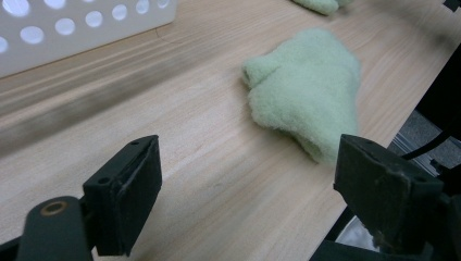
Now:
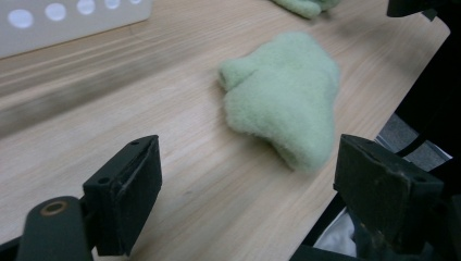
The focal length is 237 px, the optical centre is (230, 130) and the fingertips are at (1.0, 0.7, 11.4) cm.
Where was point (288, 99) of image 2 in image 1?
[312, 94]
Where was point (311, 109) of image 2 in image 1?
[334, 103]
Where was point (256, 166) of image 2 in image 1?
[281, 160]
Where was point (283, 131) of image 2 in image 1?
[308, 124]
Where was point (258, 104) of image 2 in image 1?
[283, 100]
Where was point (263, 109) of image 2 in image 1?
[288, 104]
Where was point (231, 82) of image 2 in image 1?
[254, 79]
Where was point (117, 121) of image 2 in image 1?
[150, 118]
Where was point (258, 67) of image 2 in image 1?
[280, 64]
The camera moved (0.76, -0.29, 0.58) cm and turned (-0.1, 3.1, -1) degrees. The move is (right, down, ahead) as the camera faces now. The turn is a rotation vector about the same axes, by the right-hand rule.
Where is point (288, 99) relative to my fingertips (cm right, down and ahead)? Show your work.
Match in image 1: (312, 94)
Lens distortion: small
With the camera's turn undone = (312, 94) rotated by (0.1, -3.1, 1) degrees = (299, 95)
Shift in x = 299 - 288 = 11 px
Pixels from centre = 299 - 230 = 69 px
Depth = (focal length · move right - pixels from centre · move ahead) / shift = (237 · 0.76 - 69 · 0.58) / 11 = (180.12 - 40.02) / 11 = 140.1 / 11 = 12.7 cm
Right of the camera = (x - centre x) · depth / focal length = (288 - 230) · 12.7 / 237 = 3.1 cm
Down from the camera = (y - centre y) · depth / focal length = (99 - 130) · 12.7 / 237 = -1.7 cm
From the fingertips = (right, down, depth) - fingertips = (3.1, -1.7, 12.7) - (1.0, 0.7, 11.4) = (2.1, -2.4, 1.3) cm
Between the fingers? no
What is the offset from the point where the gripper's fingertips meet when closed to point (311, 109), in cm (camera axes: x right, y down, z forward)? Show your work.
Match in image 1: (334, 103)
Lens distortion: small
With the camera's turn undone = (334, 103) rotated by (0.1, -3.1, 1) degrees = (320, 105)
Shift in x = 320 - 311 = 9 px, too small to triangulate
Estimated depth ≈ 13.8 cm
Right of the camera = (x - centre x) · depth / focal length = (311 - 230) · 13.8 / 237 = 4.7 cm
Down from the camera = (y - centre y) · depth / focal length = (109 - 130) · 13.8 / 237 = -1.2 cm
From the fingertips = (right, down, depth) - fingertips = (4.7, -1.2, 13.8) - (1.0, 0.7, 11.4) = (3.7, -1.9, 2.4) cm
Between the fingers? no
